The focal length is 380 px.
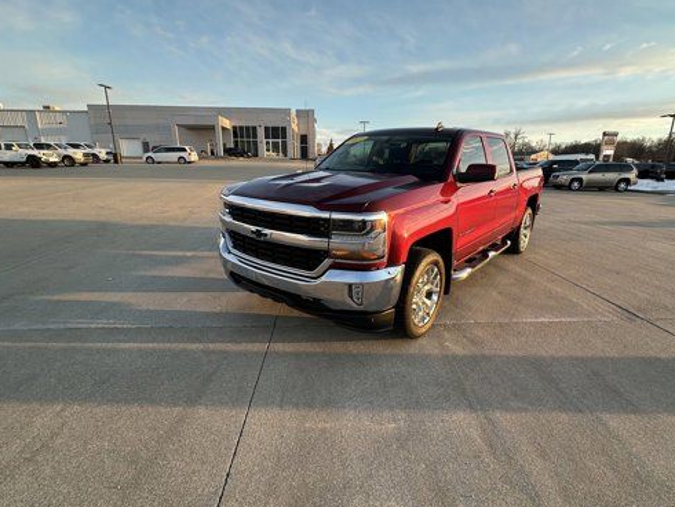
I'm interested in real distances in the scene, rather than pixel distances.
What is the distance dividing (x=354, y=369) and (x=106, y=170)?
3144 centimetres

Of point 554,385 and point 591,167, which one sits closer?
point 554,385

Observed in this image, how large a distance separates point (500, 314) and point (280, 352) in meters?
2.42

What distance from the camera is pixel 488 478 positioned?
2.00 m

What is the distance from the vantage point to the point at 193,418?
2.49m

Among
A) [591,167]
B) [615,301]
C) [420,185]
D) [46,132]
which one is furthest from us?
[46,132]

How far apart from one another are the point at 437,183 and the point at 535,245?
15.7 ft

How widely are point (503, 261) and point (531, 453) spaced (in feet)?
14.9

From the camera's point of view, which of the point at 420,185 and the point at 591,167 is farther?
the point at 591,167

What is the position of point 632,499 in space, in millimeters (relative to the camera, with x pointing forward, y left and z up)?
(1849, -1510, -1254)

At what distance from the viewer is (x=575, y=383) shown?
282cm

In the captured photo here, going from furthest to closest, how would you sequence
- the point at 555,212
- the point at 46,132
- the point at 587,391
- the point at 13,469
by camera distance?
the point at 46,132, the point at 555,212, the point at 587,391, the point at 13,469

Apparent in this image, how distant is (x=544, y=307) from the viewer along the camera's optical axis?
14.0 feet

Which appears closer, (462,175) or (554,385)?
(554,385)

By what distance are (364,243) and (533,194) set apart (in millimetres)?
5072

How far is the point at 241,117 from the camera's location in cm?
6545

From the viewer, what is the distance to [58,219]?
9.27 meters

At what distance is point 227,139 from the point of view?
65.3m

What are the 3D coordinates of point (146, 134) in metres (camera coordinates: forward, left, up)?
(62.74, 30.24, 18.96)

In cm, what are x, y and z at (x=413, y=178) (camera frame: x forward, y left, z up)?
(372, -76, 73)

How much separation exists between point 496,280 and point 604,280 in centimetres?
156

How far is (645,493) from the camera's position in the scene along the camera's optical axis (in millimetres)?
1880

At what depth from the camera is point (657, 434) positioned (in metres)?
2.28
